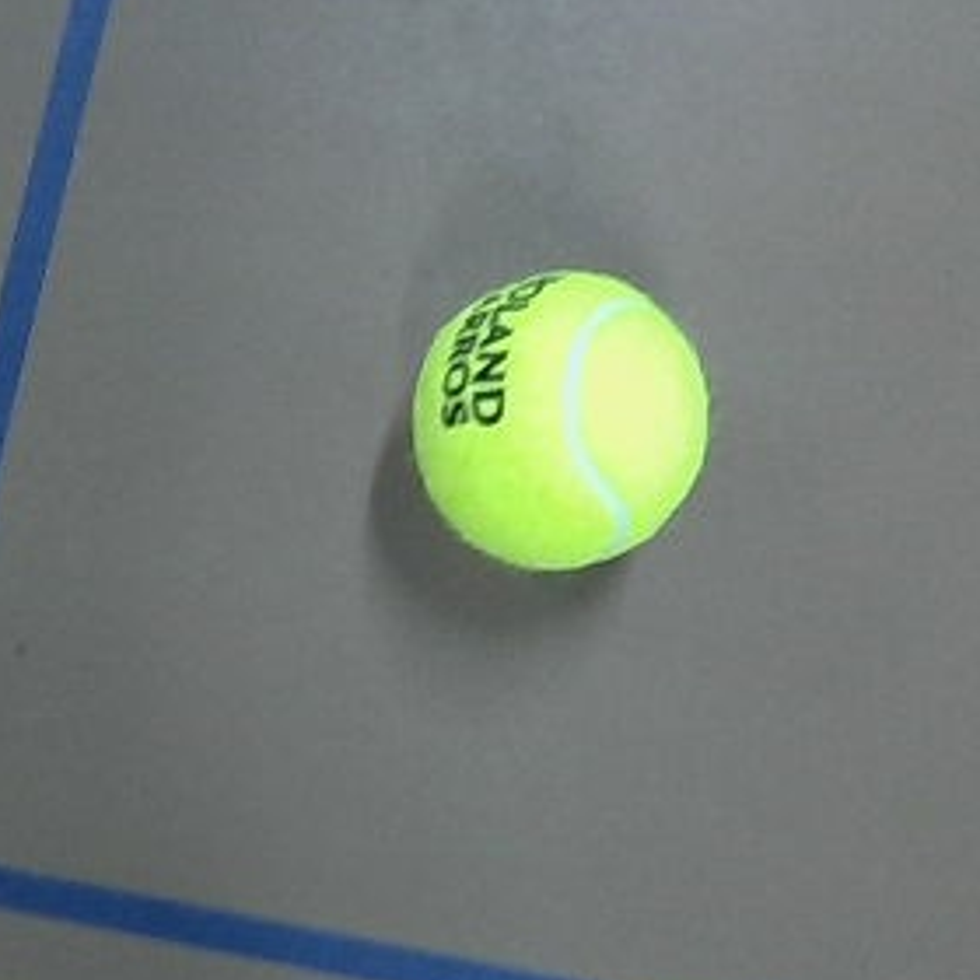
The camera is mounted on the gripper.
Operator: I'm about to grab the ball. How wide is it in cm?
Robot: 6.5 centimeters
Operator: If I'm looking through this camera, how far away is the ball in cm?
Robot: 34.4 centimeters
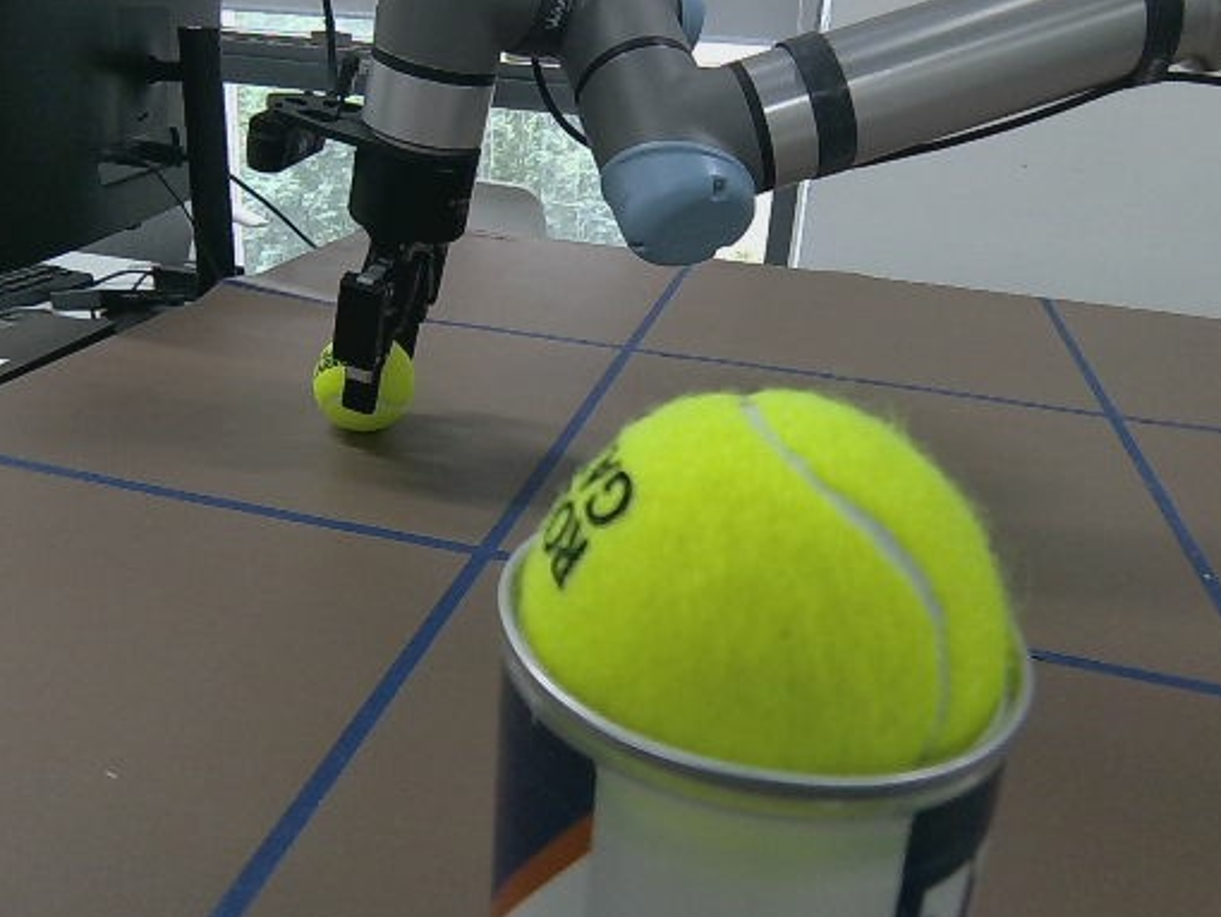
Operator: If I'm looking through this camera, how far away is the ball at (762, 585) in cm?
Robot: 13.3 centimeters
